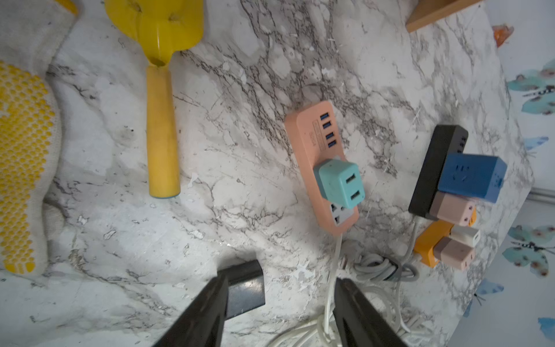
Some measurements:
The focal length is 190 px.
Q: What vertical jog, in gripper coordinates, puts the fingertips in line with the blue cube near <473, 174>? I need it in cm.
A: 3.8 cm down
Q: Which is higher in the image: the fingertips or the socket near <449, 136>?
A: the socket near <449, 136>
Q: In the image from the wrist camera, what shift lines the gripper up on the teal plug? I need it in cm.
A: 5.6 cm to the right, 0.4 cm up
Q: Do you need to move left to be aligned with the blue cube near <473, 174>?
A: no
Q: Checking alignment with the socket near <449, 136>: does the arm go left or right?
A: right
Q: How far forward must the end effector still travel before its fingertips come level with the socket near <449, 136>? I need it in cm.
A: around 26.0 cm
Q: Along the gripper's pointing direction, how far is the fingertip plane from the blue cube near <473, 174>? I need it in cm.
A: around 19.6 cm
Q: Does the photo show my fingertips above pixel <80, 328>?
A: yes
